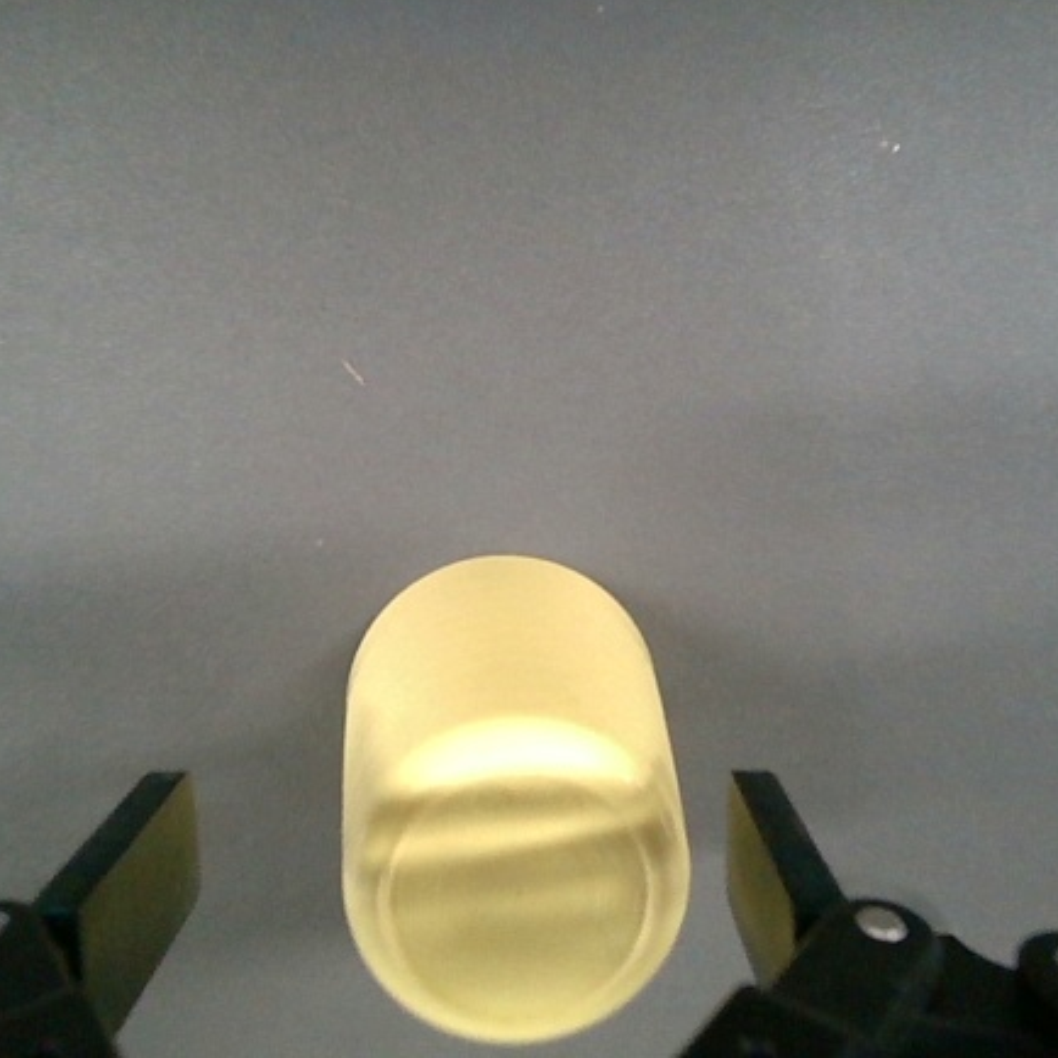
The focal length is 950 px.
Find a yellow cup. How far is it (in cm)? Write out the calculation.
Pixel: (515, 869)
Endpoints: (344, 799), (678, 799)
Size in the image = 678 - 344 = 334 px
Actual size ≈ 5.8 cm
Distance from the camera = focal length × actual size / size in the image = 950 × 5.8 / 334 = 16.5 cm
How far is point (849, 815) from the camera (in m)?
0.242
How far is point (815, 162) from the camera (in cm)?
22.0
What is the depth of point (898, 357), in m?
0.227
